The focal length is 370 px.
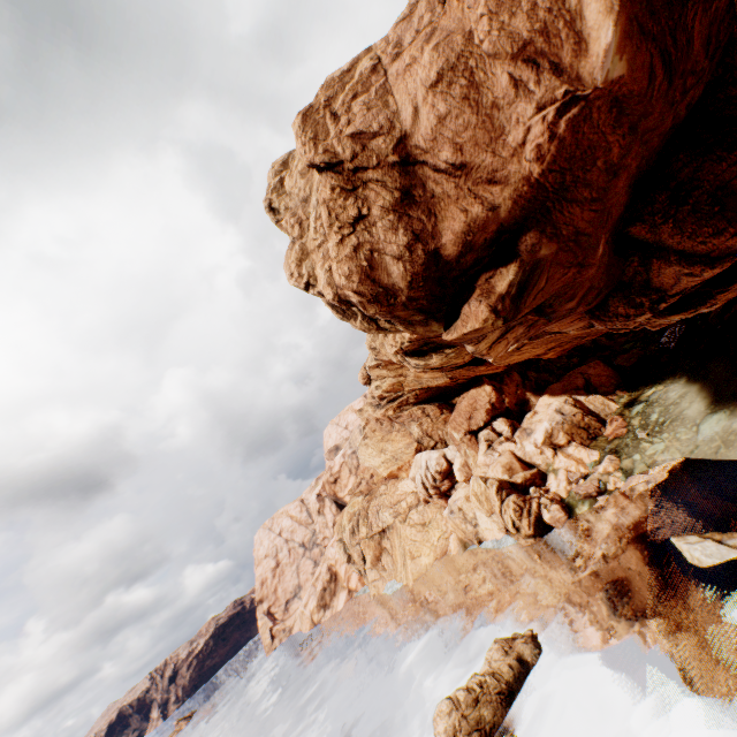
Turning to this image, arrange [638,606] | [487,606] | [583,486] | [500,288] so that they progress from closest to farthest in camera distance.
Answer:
[500,288] < [638,606] < [487,606] < [583,486]

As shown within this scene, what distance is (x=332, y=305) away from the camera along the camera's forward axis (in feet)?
86.6

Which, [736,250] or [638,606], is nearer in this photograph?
[736,250]

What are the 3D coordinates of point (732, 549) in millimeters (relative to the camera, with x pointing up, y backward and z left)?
(-10090, -20500, -20276)

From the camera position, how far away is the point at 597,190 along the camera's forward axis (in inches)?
607

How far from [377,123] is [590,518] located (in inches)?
1473

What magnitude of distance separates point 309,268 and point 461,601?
38.2 m

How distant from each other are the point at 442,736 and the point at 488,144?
32055mm

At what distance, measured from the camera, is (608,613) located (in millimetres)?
23516

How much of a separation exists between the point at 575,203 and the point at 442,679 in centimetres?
3583

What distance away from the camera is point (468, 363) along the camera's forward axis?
4816 cm

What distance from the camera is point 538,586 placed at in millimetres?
31641

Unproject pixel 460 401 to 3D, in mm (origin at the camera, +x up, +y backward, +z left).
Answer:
(-5324, -59781, -14852)

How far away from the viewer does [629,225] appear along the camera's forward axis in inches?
805

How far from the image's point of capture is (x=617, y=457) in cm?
3862

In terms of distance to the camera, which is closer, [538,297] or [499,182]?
[499,182]

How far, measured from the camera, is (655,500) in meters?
29.9

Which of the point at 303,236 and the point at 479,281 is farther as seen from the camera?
the point at 303,236

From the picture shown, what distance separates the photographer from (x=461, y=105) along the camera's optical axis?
47.8 feet

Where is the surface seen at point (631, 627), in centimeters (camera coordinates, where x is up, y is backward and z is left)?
(-1500, -2138, -1526)

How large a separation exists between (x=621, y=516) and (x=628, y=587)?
8880mm

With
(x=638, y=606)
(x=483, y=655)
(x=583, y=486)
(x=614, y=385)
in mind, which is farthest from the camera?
(x=614, y=385)

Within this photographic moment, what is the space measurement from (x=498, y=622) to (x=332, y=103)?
129 ft
